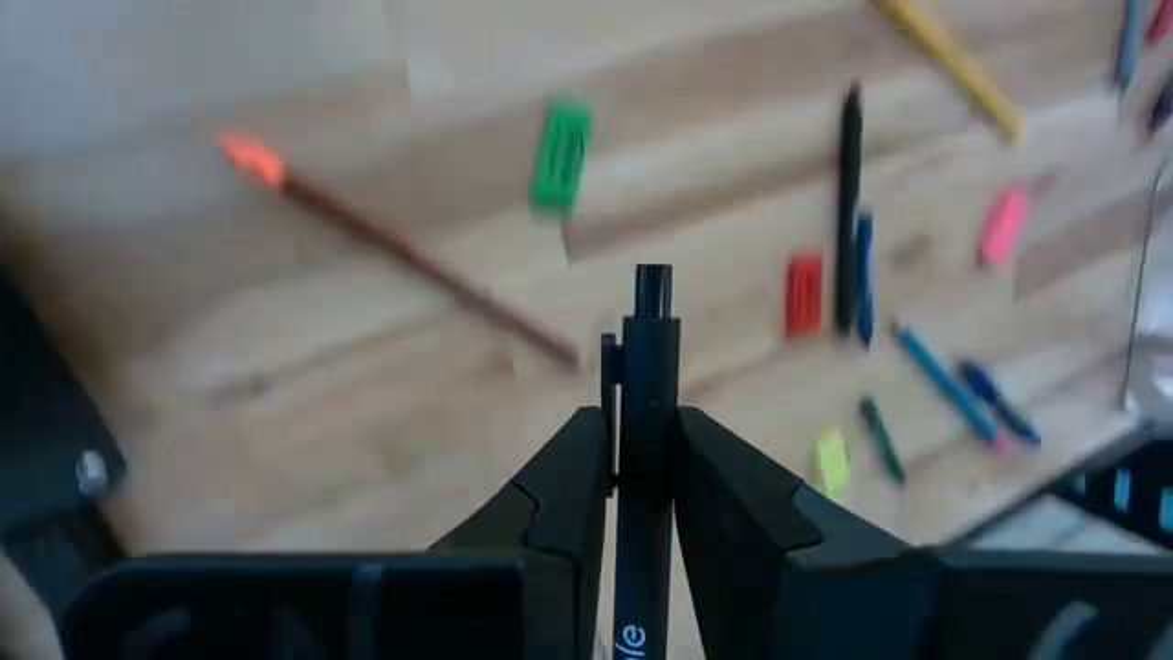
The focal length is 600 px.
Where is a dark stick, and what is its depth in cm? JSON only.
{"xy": [319, 202], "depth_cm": 23.9}
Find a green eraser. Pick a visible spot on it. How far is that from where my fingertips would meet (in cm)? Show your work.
Where the fingertips would meet: at (645, 439), depth ≈ 11.0 cm
Green eraser: at (569, 116), depth ≈ 26.6 cm
Ahead = object depth - fingertip depth = 26.6 - 11.0 = 15.6 cm
Right of the fingertips ≈ -2.0 cm
Down from the fingertips ≈ -11.7 cm
Distance = √(ahead² + right² + down²) = √(15.6² + (-2.0)² + (-11.7)²) = 19.6 cm
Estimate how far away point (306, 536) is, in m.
0.275
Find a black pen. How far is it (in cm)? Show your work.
Pixel: (853, 107)
Edge pixels: (846, 336), (852, 87)
Size in pixels = √((852 - 846)² + (336 - 87)²) = 249 px
Actual size ≈ 14.4 cm
Distance = focal length · actual size / size in pixels = 600 · 14.4 / 249 = 34.7 cm
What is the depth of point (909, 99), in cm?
34.1
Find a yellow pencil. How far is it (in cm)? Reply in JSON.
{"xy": [926, 30], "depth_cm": 32.9}
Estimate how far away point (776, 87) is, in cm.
30.6
